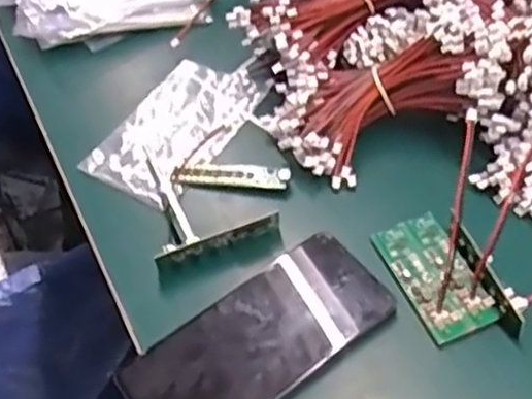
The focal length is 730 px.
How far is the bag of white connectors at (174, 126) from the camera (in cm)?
55.2
